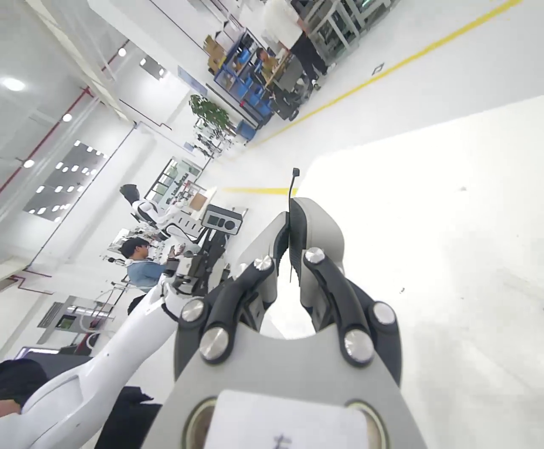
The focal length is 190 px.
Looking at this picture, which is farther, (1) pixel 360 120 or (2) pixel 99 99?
(2) pixel 99 99

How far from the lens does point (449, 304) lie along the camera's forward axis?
0.272 m

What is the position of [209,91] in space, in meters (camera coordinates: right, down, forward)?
(-1.942, -2.933, 4.663)

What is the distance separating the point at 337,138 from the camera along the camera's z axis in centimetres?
215.1

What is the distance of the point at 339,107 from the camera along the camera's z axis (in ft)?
8.130

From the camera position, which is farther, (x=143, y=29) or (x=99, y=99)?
(x=99, y=99)

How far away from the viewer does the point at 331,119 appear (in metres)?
2.504

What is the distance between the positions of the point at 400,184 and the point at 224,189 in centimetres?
492.1

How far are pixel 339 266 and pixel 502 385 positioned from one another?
294 millimetres

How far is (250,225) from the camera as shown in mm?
2678

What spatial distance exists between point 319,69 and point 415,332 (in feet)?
13.772

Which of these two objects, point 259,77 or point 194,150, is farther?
point 194,150

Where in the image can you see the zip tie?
(293,183)

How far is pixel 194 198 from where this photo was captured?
2.911 meters

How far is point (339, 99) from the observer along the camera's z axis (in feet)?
8.586

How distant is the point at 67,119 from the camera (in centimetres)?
488.4

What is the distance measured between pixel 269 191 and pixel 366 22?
3.126 m

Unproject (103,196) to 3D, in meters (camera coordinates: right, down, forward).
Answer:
(-5.249, -0.381, 5.378)
